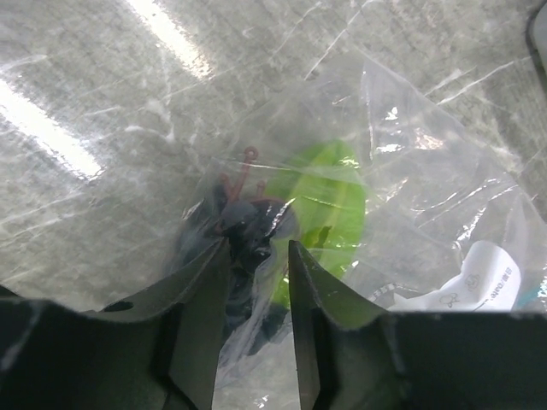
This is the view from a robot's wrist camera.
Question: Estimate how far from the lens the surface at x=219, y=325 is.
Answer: It's 5 inches away.

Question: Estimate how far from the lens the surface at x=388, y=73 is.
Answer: It's 8 inches away.

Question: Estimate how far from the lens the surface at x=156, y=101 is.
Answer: It's 7 inches away.

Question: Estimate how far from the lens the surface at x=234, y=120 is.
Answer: It's 7 inches away.

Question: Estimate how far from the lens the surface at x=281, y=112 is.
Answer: It's 8 inches away.

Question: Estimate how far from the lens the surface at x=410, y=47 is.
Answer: It's 8 inches away.

